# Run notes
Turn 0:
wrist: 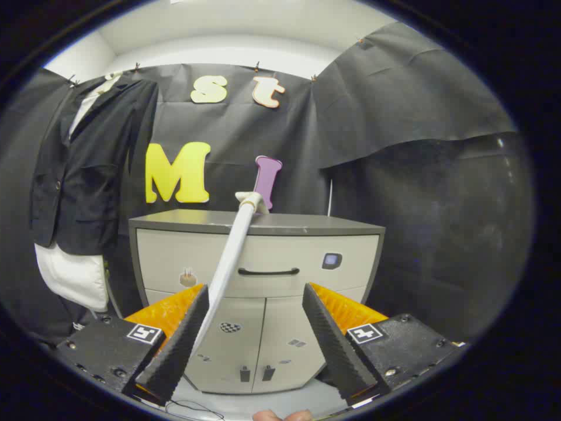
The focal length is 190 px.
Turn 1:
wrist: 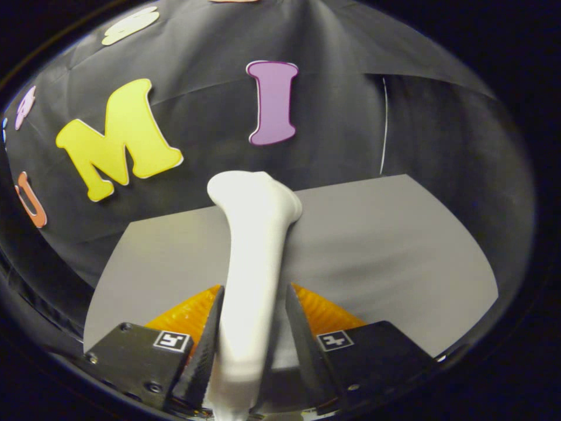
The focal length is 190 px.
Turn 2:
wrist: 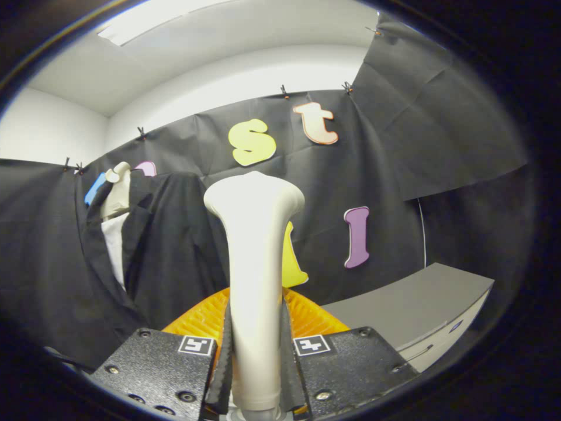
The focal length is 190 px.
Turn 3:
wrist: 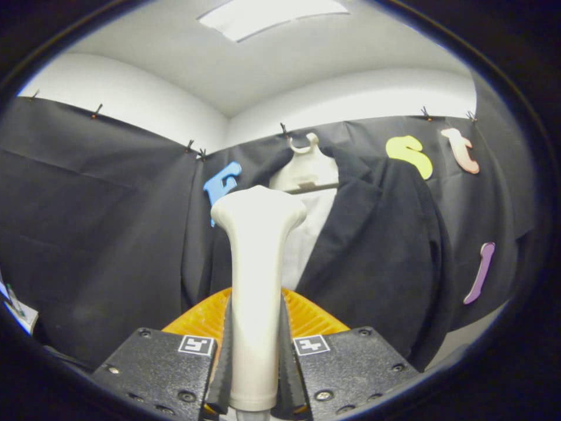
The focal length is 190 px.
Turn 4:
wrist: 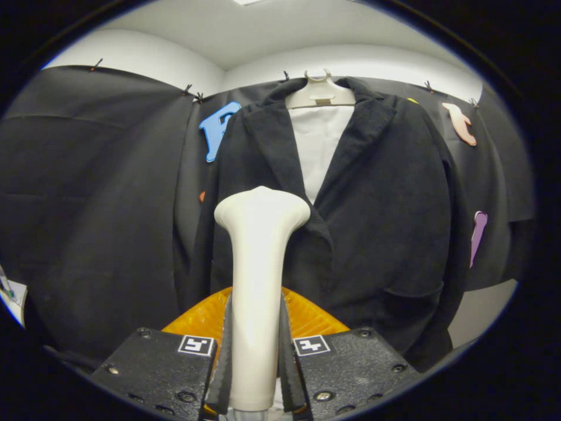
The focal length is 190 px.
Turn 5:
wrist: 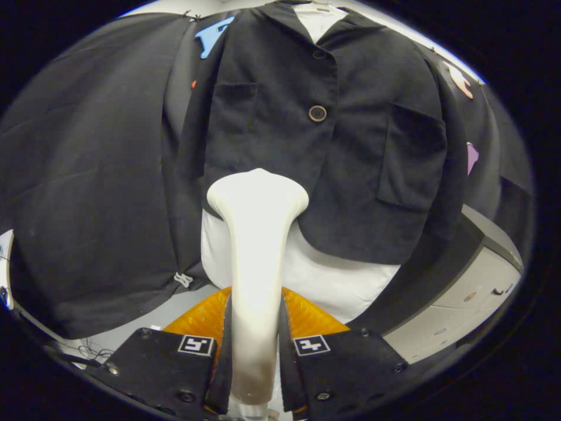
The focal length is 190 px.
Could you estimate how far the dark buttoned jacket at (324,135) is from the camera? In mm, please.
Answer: 220
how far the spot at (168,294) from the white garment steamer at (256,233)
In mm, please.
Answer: 966
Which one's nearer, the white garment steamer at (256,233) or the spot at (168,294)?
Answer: white garment steamer at (256,233)
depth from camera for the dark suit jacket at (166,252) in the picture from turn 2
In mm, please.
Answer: 299
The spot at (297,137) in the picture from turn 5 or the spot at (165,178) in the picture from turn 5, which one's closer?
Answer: spot at (297,137) in the picture from turn 5
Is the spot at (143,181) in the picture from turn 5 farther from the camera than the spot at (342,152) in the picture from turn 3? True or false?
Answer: true
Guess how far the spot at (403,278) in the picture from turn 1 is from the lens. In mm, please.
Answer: 135
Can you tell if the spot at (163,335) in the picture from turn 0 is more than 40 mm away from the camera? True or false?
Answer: true
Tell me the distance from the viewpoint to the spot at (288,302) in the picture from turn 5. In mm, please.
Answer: 115
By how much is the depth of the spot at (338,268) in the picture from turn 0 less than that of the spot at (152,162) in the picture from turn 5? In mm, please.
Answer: 265
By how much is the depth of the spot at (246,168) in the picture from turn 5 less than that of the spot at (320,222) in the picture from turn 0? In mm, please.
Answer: 176
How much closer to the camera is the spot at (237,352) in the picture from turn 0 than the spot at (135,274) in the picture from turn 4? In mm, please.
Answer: 216
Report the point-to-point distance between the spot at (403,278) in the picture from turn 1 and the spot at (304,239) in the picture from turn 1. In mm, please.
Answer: 115
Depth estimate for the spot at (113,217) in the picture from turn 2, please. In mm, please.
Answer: 313
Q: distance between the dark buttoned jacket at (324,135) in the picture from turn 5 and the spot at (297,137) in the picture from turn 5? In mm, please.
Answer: 37
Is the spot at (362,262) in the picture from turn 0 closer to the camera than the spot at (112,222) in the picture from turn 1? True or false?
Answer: true
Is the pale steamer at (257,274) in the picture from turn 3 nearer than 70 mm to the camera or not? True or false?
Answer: false
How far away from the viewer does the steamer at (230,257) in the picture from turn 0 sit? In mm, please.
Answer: 286
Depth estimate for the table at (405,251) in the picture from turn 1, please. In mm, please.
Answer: 159
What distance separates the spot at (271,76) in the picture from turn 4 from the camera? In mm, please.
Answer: 1240
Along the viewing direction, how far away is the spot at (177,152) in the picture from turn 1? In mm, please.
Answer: 434
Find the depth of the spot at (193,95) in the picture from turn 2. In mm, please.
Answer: 1087
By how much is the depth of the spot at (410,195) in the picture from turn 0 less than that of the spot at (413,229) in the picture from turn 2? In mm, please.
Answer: 219
